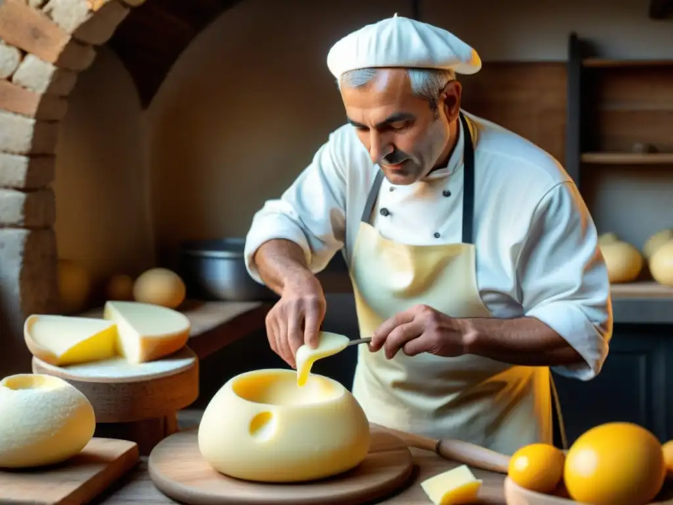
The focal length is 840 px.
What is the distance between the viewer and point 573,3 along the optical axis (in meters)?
3.48

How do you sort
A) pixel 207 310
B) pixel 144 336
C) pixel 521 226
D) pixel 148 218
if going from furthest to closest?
1. pixel 148 218
2. pixel 207 310
3. pixel 144 336
4. pixel 521 226

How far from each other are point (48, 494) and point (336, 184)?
995 millimetres

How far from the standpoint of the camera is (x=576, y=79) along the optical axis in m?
3.31

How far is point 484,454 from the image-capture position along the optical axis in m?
1.38

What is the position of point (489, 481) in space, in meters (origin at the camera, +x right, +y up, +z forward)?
(0.24, -0.36, 1.31)

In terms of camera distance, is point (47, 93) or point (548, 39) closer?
point (47, 93)

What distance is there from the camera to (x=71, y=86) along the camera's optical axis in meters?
2.47

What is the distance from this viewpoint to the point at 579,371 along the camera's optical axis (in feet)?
5.33

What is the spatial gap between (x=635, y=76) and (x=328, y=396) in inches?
101

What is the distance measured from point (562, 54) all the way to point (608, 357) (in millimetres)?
1267

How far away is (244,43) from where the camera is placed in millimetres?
3602

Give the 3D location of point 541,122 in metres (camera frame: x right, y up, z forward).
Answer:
(0.84, 0.53, 3.47)

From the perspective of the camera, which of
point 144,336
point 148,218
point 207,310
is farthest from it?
point 148,218

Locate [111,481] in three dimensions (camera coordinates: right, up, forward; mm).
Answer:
(-357, -363, 1338)

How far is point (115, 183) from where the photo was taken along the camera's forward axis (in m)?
3.34

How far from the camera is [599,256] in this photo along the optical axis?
170 cm

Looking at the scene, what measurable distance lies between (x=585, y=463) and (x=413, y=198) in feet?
2.78

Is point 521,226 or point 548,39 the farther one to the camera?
point 548,39

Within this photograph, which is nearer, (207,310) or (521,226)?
(521,226)

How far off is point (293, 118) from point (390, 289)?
1.92 m

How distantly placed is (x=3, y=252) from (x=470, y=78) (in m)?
1.98

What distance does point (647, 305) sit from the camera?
9.73 feet
